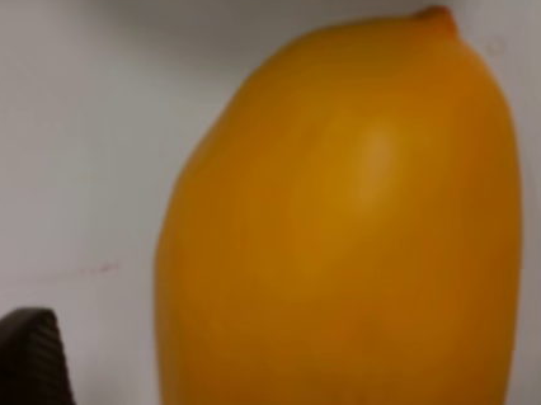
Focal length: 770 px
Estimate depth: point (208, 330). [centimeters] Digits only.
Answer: 11.5
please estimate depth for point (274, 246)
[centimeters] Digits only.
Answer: 11.0
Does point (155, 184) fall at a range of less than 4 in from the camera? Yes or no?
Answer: no
